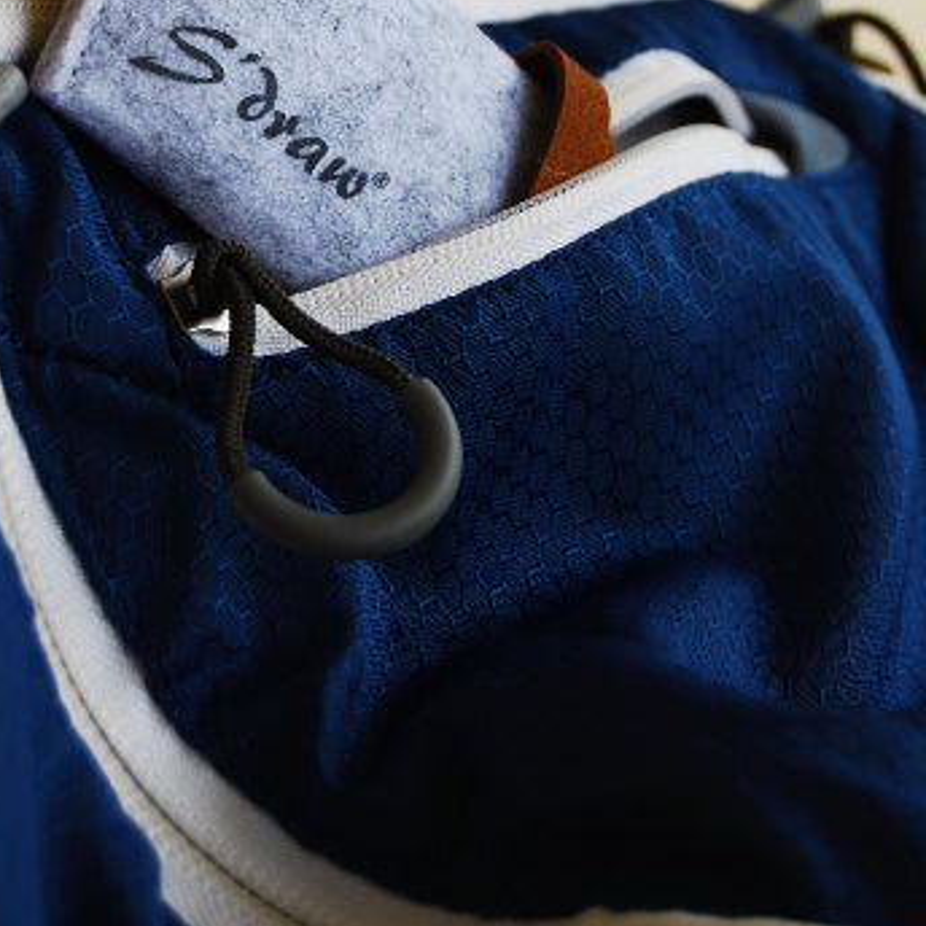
the orange leather strip @ (569, 117) distance from lens (cm)	54.3
estimated depth of the grey felt pouch @ (275, 52) (cm)	49.7
viewer distance to the black drawstring cord @ (251, 485) (cm)	45.3
camera depth of the spot at (184, 652) (cm)	48.0
camera range to the spot at (833, 674) (cm)	53.2
the spot at (534, 92) z-depth (cm)	55.3
range to the spot at (216, 655) (cm)	48.2
